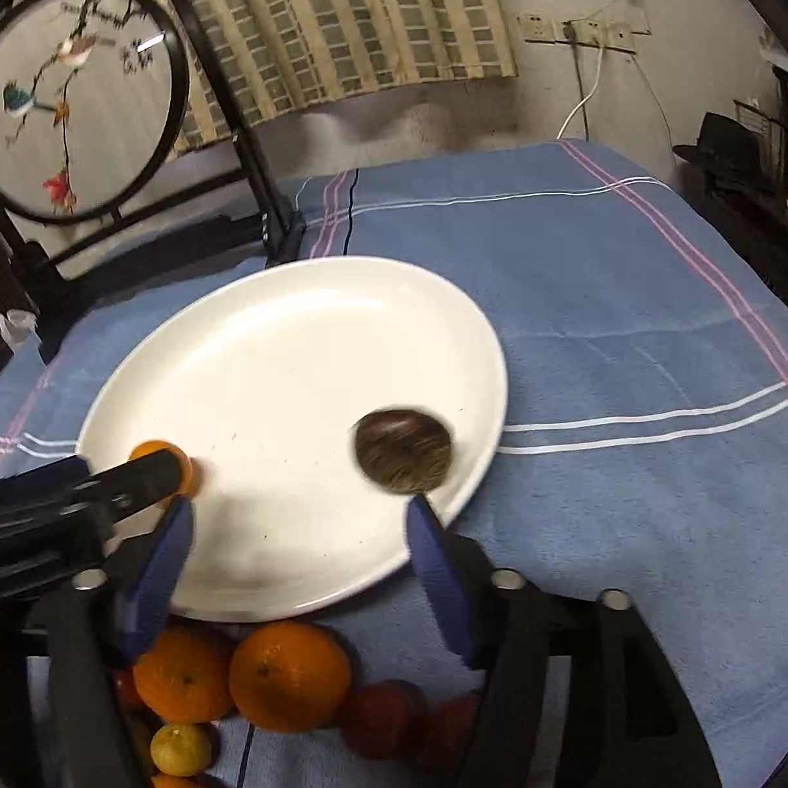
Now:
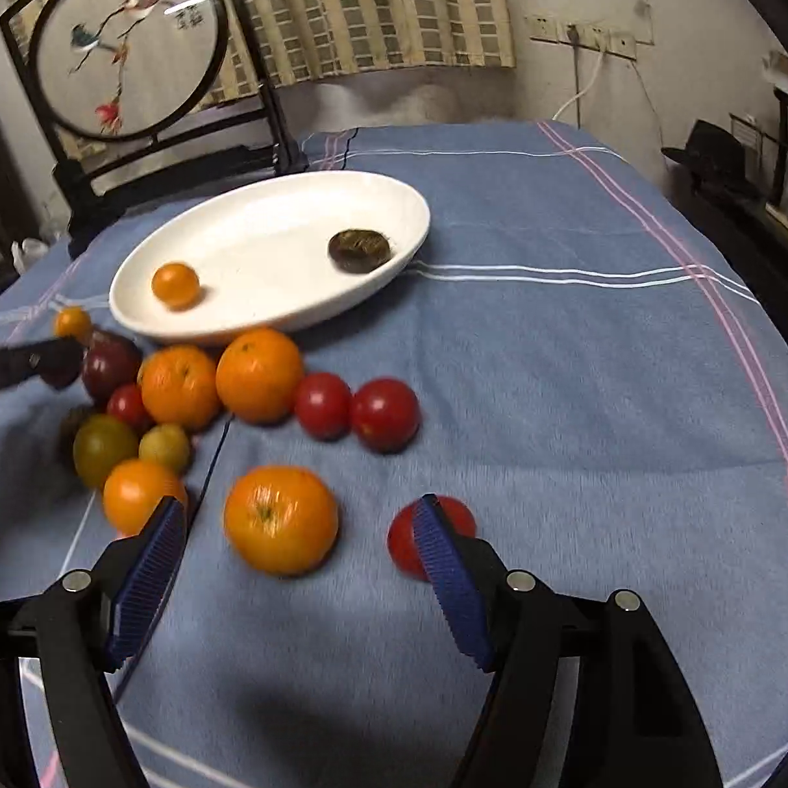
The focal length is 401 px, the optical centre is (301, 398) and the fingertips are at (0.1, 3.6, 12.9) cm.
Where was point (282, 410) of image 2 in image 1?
[323, 724]
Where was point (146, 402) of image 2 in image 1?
[147, 699]
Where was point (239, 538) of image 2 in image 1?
out of view
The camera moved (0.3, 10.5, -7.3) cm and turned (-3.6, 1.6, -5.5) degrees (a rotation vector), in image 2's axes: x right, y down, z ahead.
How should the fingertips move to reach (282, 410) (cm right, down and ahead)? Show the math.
In image 1: (323, 724)
Lens distortion: too large to triangulate
Depth by eye ≈ 19.1 cm
Right of the camera = (x − centre x) × depth ÷ focal length = (282 − 301) × 19.1 ÷ 401 = -0.9 cm
Down from the camera = (y − centre y) × depth ÷ focal length = (410 − 398) × 19.1 ÷ 401 = 0.6 cm
Offset = (right, down, depth) − fingertips = (-0.9, 0.6, 19.1) − (0.1, 3.6, 12.9) = (-1.0, -3.0, 6.2) cm
Is that point where the fingertips would close? no
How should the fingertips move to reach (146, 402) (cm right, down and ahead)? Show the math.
In image 1: (147, 699)
Lens distortion: too large to triangulate
Depth by eye ≈ 20.0 cm
Right of the camera ≈ -8.2 cm
Down from the camera ≈ 0.2 cm
Offset = (right, down, depth) − fingertips = (-8.2, 0.2, 20.0) − (0.1, 3.6, 12.9) = (-8.3, -3.4, 7.1) cm
Is that point where the fingertips would close? no
